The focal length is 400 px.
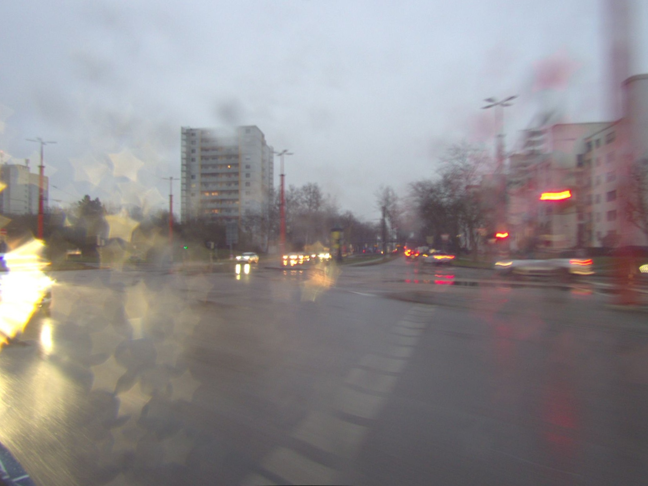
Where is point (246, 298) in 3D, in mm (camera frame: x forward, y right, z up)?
(12644, -2460, -1692)

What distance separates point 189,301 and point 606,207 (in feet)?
220

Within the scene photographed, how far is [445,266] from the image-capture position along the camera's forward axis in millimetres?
37738

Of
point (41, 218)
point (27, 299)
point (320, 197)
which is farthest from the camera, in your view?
point (320, 197)

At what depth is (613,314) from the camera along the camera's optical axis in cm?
892

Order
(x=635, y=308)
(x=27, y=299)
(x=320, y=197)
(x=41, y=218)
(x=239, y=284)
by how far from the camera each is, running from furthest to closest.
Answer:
1. (x=320, y=197)
2. (x=41, y=218)
3. (x=239, y=284)
4. (x=27, y=299)
5. (x=635, y=308)

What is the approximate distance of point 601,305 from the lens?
32.5 feet

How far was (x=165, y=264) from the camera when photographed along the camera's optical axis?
68.9 m

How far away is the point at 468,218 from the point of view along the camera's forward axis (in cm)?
5463

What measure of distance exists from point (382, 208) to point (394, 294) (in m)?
58.1

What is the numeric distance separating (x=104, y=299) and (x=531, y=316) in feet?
39.5

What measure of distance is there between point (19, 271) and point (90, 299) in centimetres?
215

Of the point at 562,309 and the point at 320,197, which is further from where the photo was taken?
the point at 320,197

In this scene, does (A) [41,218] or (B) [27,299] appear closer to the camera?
(B) [27,299]

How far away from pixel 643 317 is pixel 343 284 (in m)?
11.7

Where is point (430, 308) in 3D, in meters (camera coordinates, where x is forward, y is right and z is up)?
(10.04, 2.61, -1.57)

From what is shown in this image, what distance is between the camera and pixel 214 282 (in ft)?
64.7

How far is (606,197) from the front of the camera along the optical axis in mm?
60927

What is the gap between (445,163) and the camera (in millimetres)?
54685

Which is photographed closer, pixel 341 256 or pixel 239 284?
pixel 239 284

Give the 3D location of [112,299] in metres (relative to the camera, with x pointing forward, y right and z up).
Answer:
(12.57, -6.71, -1.74)

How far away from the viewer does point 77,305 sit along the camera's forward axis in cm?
1130

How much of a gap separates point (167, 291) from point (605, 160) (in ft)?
221
